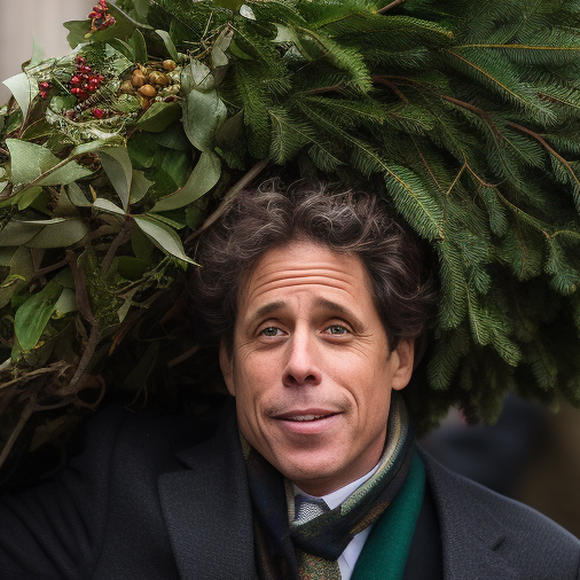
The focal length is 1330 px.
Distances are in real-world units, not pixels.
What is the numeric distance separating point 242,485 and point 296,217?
45 cm

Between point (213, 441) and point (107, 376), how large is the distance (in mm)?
237

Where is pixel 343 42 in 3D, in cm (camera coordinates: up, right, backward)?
(39, 8, -213)

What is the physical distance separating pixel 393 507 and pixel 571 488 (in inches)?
119

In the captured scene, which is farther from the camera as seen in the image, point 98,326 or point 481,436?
point 481,436

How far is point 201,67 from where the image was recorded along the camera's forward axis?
214 centimetres

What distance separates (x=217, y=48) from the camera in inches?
84.1

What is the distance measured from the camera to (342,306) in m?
2.14

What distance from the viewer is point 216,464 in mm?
2232

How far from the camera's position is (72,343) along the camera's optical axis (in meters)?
2.17

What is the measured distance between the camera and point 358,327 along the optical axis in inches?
85.0

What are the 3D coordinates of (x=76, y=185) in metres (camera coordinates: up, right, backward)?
(0.16, -0.34, -2.10)

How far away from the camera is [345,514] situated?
2151mm

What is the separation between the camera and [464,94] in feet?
7.18

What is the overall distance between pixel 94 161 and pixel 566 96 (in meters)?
0.76

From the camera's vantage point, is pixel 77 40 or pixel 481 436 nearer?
pixel 77 40

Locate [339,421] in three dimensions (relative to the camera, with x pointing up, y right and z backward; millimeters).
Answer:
(-211, 80, -2126)

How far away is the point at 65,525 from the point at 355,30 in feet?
3.04

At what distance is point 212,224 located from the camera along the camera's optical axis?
2.22 metres

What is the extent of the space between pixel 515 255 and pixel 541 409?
2.80m
